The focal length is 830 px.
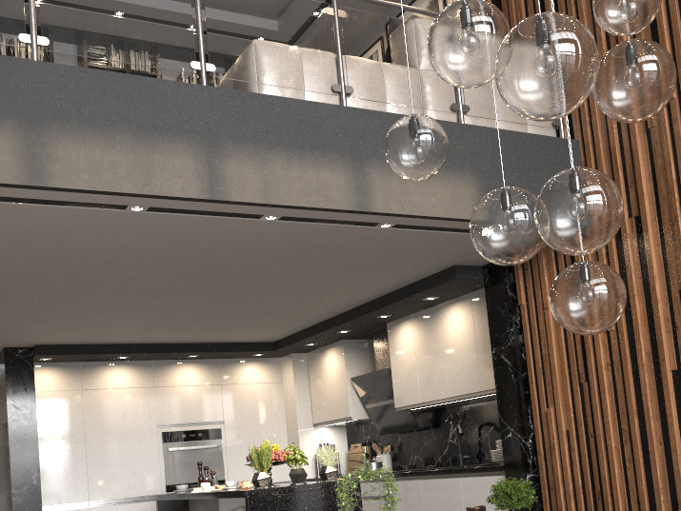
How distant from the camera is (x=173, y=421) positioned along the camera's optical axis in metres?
8.65

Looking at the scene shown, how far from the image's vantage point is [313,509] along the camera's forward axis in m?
5.77

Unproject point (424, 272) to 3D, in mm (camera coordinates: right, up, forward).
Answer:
(633, -133, 6338)

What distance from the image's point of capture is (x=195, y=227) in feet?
15.5

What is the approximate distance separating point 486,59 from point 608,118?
3513 mm

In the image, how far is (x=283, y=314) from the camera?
7456 millimetres

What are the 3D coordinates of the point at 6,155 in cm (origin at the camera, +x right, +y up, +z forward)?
(-149, 44, 385)

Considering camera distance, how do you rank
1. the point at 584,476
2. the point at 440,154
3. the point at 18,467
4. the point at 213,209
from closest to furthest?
the point at 440,154 → the point at 213,209 → the point at 584,476 → the point at 18,467

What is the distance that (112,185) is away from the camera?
4.05 metres

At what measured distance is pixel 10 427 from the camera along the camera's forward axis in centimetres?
758

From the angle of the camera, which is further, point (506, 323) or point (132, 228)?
point (506, 323)

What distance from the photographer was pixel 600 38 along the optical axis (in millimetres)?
5563

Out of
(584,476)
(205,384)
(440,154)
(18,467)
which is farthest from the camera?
(205,384)

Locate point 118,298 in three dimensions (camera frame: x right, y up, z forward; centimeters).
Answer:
(-165, -32, 623)

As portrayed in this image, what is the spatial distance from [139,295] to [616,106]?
4.38 metres

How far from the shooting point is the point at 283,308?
720 cm

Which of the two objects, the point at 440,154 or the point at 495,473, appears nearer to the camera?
the point at 440,154

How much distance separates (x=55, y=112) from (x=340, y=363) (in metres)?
5.06

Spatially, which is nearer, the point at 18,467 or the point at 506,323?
the point at 506,323

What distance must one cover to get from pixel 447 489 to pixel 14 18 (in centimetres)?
452

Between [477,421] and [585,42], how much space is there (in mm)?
5661

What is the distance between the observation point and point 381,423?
828 centimetres

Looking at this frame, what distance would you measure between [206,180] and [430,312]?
3371mm
